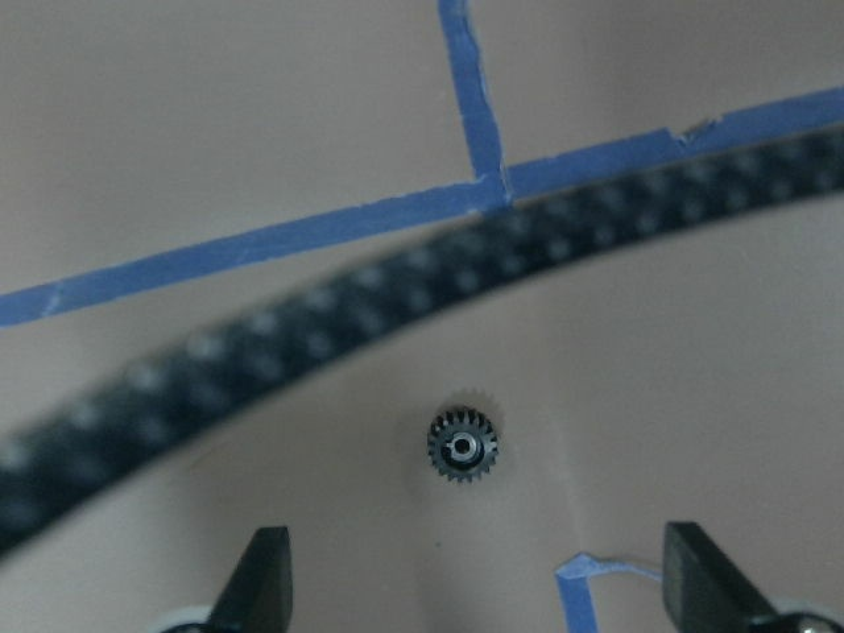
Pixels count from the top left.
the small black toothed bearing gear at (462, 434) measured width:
2.2 cm
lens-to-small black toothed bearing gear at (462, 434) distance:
18.9 cm
